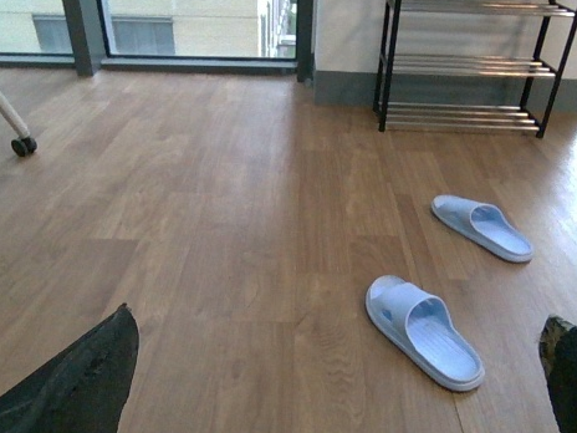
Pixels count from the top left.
- Let me know the depth of point (x=187, y=283). (Unit: centimeters)
- 88.2 cm.
- the camera and the caster at (x=24, y=146) less than 50 cm apart? Answer yes or no.
- No.
- How far into the scene is point (x=144, y=270), counting from the camera? (Unit: centimeters)
- 91.2 cm.
- Point (x=102, y=368) and point (x=35, y=162): which one is nearer to the camera?
- Point (x=102, y=368).
- How far are the caster at (x=24, y=146) and point (x=328, y=189) from each other? (Unit: centimeters)
- 83.3 cm.
- i need the depth for point (x=214, y=215)
(Unit: centimeters)
- 107.6 cm.
